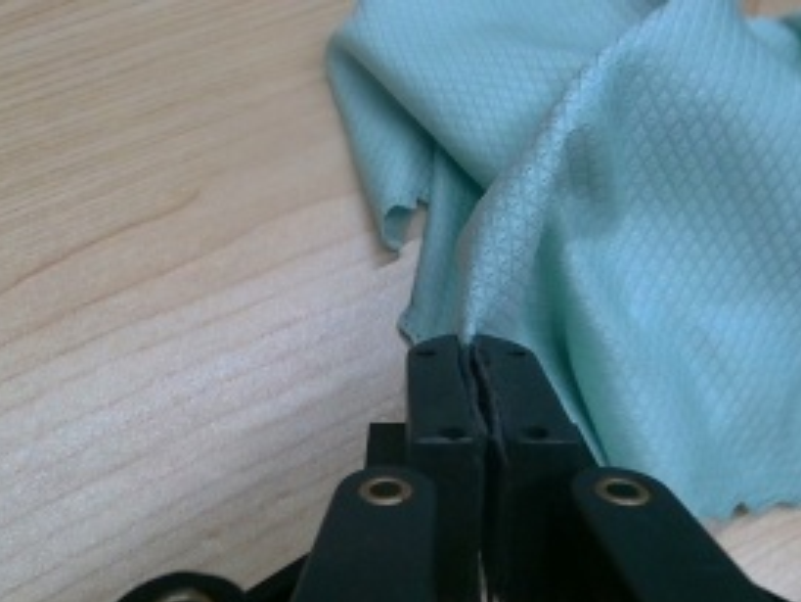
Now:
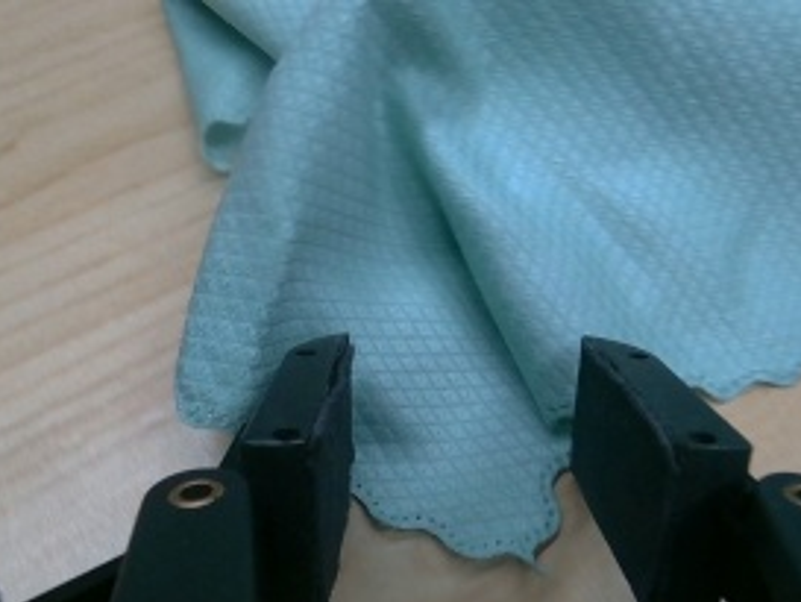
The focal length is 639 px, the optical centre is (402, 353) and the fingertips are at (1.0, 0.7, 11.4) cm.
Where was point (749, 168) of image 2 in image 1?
out of view
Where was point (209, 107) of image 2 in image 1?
[389, 190]
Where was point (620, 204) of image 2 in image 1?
[715, 340]
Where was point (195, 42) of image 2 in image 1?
[363, 110]
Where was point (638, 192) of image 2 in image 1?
[731, 333]
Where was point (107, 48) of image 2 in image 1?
[272, 100]
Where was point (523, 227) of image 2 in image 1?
[639, 352]
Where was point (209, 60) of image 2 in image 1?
[380, 135]
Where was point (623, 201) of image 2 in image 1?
[718, 338]
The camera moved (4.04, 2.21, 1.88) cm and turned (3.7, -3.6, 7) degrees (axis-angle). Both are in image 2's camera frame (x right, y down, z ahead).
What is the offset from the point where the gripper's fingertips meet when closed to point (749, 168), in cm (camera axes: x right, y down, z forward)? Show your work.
In image 1: out of view, so can't triangulate
Depth by eye ≈ 12.4 cm
Right of the camera = (x − centre x) × depth / focal length = (749 − 402) × 12.4 / 639 = 6.7 cm
Down from the camera = (y − centre y) × depth / focal length = (168 − 353) × 12.4 / 639 = -3.6 cm
Offset = (right, down, depth) − fingertips = (6.7, -3.6, 12.4) − (1.0, 0.7, 11.4) = (5.7, -4.3, 1.0) cm
Would closing now pinch that exact spot? no
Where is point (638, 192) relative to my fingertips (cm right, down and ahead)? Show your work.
In image 1: (731, 333)
Lens distortion: small
Without the rotation = (731, 333) rotated by (-3.7, 3.6, -7) degrees = (780, 330)
Disparity in x = 780 − 638 = 142 px
Pixels from centre = 780 − 402 = 378 px
Depth = (focal length × move right − pixels from centre × move ahead) / disparity = (639 × 4.04 − 378 × 1.88) / 142 = (2581.56 − 710.64) / 142 = 1870.92 / 142 = 13.2 cm
Right of the camera = (x − centre x) × depth / focal length = (638 − 402) × 13.2 / 639 = 4.9 cm
Down from the camera = (y − centre y) × depth / focal length = (192 − 353) × 13.2 / 639 = -3.3 cm
Offset = (right, down, depth) − fingertips = (4.9, -3.3, 13.2) − (1.0, 0.7, 11.4) = (3.9, -4.0, 1.8) cm
Would closing now pinch that exact spot? no
